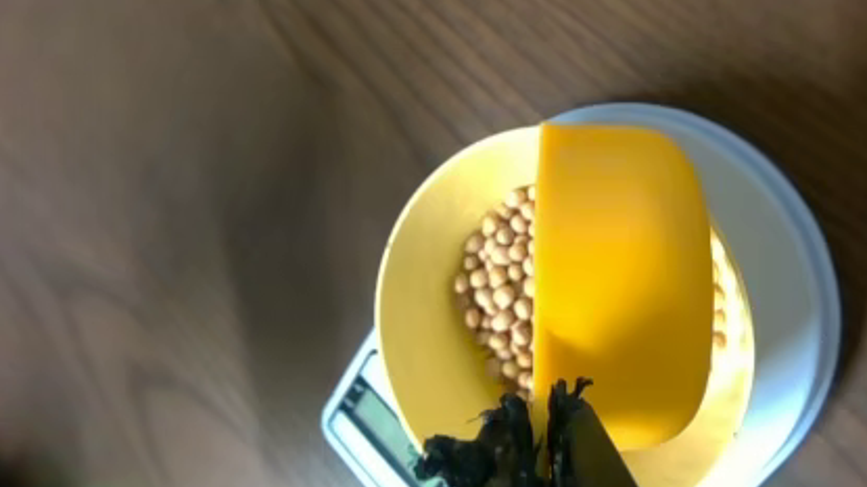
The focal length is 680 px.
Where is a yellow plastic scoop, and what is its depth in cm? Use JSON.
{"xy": [621, 210], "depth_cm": 11.8}
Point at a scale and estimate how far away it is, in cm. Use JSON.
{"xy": [757, 205], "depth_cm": 21.1}
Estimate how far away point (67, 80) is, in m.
0.42
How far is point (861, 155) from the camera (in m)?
0.23
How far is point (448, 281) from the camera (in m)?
0.24
